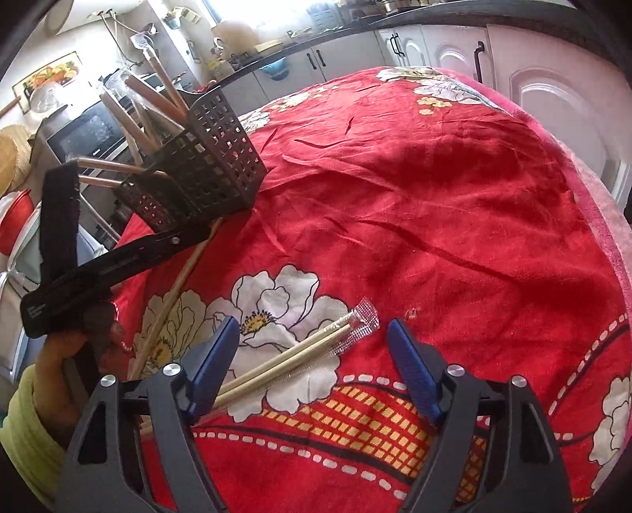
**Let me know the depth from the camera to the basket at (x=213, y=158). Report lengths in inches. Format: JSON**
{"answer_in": 7.4}

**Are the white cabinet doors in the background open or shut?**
Shut.

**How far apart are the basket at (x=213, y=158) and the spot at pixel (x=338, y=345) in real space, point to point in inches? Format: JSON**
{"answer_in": 7.1}

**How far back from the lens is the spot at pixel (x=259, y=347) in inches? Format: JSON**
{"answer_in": 5.4}

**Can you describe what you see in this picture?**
In a kitchen, a black gripper is over a red floral cloth with pale sticks and a dark perforated basket of utensils on it, while a hand holds a black device at the left.

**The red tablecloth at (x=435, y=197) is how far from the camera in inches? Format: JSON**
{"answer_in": 5.9}

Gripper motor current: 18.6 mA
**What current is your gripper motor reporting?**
18.6 mA

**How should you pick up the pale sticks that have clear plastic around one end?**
Grip them gently around the middle.

